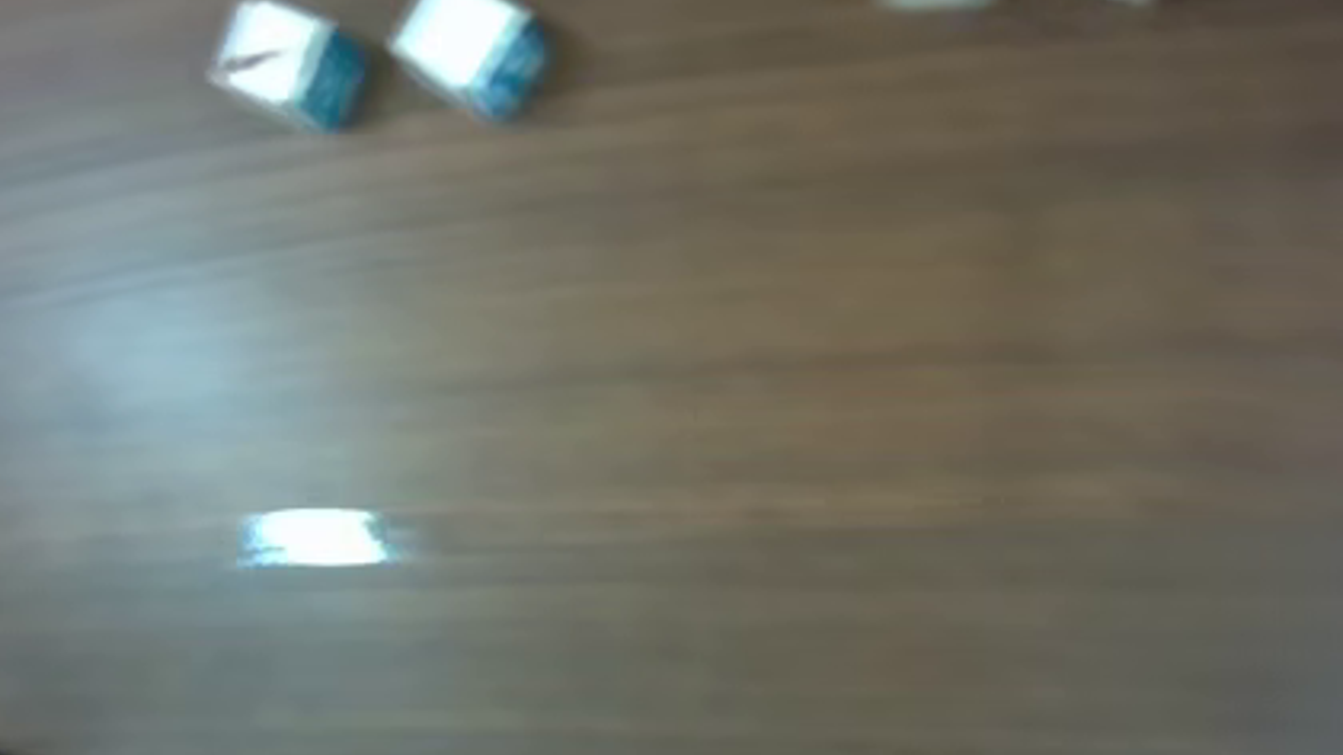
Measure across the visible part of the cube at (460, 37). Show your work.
Actual span ≈ 4.7 cm
Endpoints: (413, 9), (536, 83)
Span in the image = √((536 - 413)² + (83 - 9)²) = 144 px
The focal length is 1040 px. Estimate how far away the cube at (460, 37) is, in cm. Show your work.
Depth = focal length · actual span / span in the image = 1040 · 4.7 / 144 = 33.9 cm
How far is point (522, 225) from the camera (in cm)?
36.2
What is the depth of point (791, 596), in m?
0.34
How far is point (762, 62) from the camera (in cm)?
34.5
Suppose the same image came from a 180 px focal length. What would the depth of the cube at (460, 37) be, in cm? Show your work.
Depth = focal length · actual span / span in the image = 180 · 4.7 / 144 = 5.9 cm
